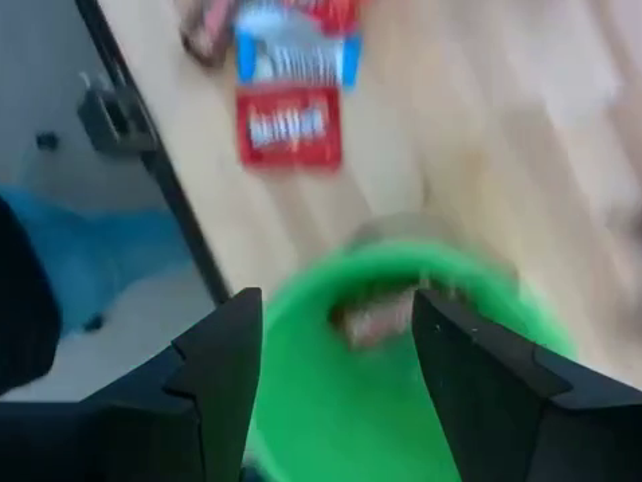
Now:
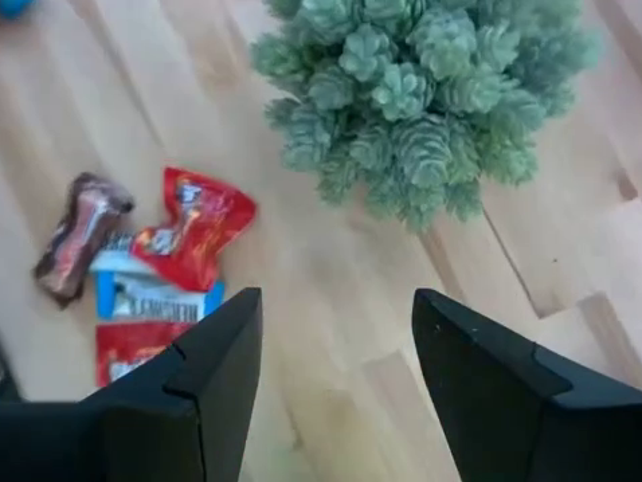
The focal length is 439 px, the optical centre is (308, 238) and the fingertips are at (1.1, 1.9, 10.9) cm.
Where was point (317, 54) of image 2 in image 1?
out of view
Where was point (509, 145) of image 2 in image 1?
out of view
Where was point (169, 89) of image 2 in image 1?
out of view
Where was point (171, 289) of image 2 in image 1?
[311, 41]
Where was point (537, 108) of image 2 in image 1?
out of view
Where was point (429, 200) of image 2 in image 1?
out of view
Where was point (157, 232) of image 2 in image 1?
out of view
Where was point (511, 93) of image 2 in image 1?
out of view
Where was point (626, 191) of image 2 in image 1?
out of view
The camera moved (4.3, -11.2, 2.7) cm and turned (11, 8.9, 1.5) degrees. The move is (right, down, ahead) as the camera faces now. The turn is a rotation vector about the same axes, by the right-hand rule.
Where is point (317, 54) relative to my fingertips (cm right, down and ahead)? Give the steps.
Match in image 1: out of view, so can't triangulate
Estimated depth ~ 18.8 cm
Right of the camera = (x - centre x) * depth / focal length = (317 - 308) * 18.8 / 439 = 0.4 cm
Down from the camera = (y - centre y) * depth / focal length = (54 - 238) * 18.8 / 439 = -7.9 cm
From the fingertips = (right, down, depth) - fingertips = (0.4, -7.9, 18.8) - (1.1, 1.9, 10.9) = (-0.7, -9.8, 7.9) cm
Between the fingers? no
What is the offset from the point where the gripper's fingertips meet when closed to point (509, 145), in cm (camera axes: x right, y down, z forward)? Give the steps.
Match in image 1: out of view, so can't triangulate
Estimated depth ~ 18.0 cm
Right of the camera = (x - centre x) * depth / focal length = (509 - 308) * 18.0 / 439 = 8.2 cm
Down from the camera = (y - centre y) * depth / focal length = (145 - 238) * 18.0 / 439 = -3.8 cm
From the fingertips = (right, down, depth) - fingertips = (8.2, -3.8, 18.0) - (1.1, 1.9, 10.9) = (7.1, -5.7, 7.1) cm
Between the fingers? no
